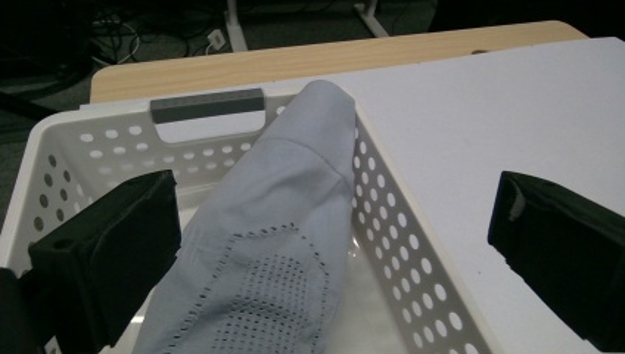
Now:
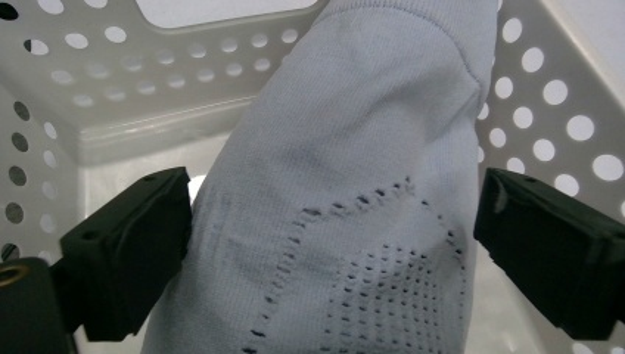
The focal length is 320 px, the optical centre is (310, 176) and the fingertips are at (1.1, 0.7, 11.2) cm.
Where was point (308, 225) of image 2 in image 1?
[235, 241]
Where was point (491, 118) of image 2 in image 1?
[372, 212]
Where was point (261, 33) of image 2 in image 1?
[228, 145]
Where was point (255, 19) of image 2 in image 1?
[224, 138]
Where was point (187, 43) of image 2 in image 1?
[183, 151]
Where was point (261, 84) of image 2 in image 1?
[222, 176]
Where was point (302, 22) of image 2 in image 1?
[254, 139]
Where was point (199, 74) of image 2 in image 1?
[188, 168]
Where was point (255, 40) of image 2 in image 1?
[225, 149]
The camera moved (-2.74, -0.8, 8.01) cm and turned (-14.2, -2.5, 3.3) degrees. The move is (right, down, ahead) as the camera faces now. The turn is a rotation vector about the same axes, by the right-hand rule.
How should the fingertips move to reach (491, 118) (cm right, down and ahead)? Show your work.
Same point in image 1: (372, 212)
Lens distortion: small
Corrected for the turn = (372, 212) rotated by (14.2, 2.5, -3.3) degrees = (387, 128)
Disparity in x = 387 - 491 = -104 px
Pixels from centre = 387 - 310 = 77 px
Depth = (focal length * move right - pixels from centre * move ahead) / disparity = (320 * (-2.74) - 77 * 8.01) / (-104) = (-876.8 - 616.77) / (-104) = -1493.57 / (-104) = 14.4 cm
Right of the camera = (x - centre x) * depth / focal length = (491 - 310) * 14.4 / 320 = 8.1 cm
Down from the camera = (y - centre y) * depth / focal length = (118 - 176) * 14.4 / 320 = -2.6 cm
Offset = (right, down, depth) - fingertips = (8.1, -2.6, 14.4) - (1.1, 0.7, 11.2) = (7.0, -3.3, 3.2) cm
Between the fingers? no
